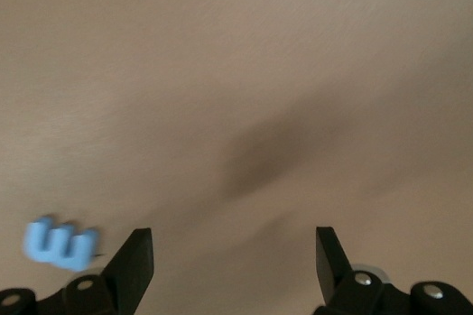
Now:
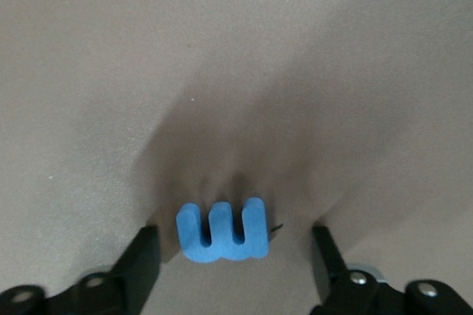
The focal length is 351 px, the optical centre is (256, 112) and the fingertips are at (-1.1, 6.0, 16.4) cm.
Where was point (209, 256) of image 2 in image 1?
[41, 258]
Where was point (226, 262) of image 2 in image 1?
[51, 265]
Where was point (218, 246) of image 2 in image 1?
[48, 254]
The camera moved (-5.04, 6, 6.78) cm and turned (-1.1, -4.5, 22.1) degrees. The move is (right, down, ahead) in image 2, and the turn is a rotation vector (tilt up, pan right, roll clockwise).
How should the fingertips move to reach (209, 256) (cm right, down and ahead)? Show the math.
Same point in image 1: (41, 258)
Lens distortion: small
Without the rotation = (41, 258) rotated by (1.1, 4.5, -22.1) degrees = (143, 307)
Parallax in x = 143 - 209 = -66 px
Pixels from centre = 143 - 256 = -113 px
Depth = (focal length × move right - pixels from centre × move ahead) / parallax = (351 × (-5.04) - (-113) × 6.78) / (-66) = (-1769.04 - (-766.14)) / (-66) = -1002.9 / (-66) = 15.2 cm
Right of the camera = (x - centre x) × depth / focal length = (209 - 256) × 15.2 / 351 = -2.0 cm
Down from the camera = (y - centre y) × depth / focal length = (256 - 112) × 15.2 / 351 = 6.2 cm
From the fingertips = (right, down, depth) - fingertips = (-2.0, 6.2, 15.2) - (-1.1, 6.0, 16.4) = (-0.9, 0.2, -1.2) cm
Would the fingertips close on that exact spot? yes
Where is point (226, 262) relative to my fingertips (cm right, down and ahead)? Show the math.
Same point in image 1: (51, 265)
Lens distortion: small
Without the rotation = (51, 265) rotated by (1.1, 4.5, -22.1) degrees = (154, 310)
Parallax in x = 154 - 226 = -72 px
Pixels from centre = 154 - 256 = -102 px
Depth = (focal length × move right - pixels from centre × move ahead) / parallax = (351 × (-5.04) - (-102) × 6.78) / (-72) = (-1769.04 - (-691.56)) / (-72) = -1077.48 / (-72) = 15.0 cm
Right of the camera = (x - centre x) × depth / focal length = (226 - 256) × 15.0 / 351 = -1.3 cm
Down from the camera = (y - centre y) × depth / focal length = (262 - 112) × 15.0 / 351 = 6.4 cm
From the fingertips = (right, down, depth) - fingertips = (-1.3, 6.4, 15.0) - (-1.1, 6.0, 16.4) = (-0.2, 0.4, -1.4) cm
Would the fingertips close on that exact spot? yes
